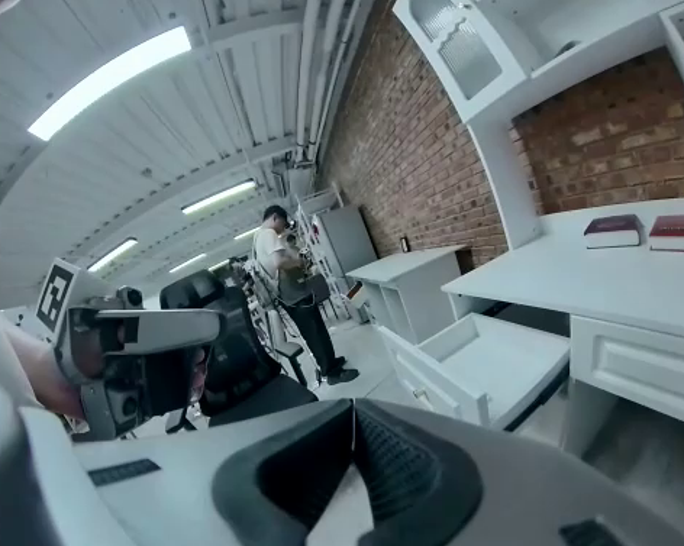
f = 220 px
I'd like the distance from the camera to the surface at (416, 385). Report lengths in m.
0.491
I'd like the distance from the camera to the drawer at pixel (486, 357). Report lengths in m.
0.532
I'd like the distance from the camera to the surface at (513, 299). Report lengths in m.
0.401
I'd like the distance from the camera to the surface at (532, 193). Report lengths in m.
0.779
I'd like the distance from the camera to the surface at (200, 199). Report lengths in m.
3.127
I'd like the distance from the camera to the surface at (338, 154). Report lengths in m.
2.911
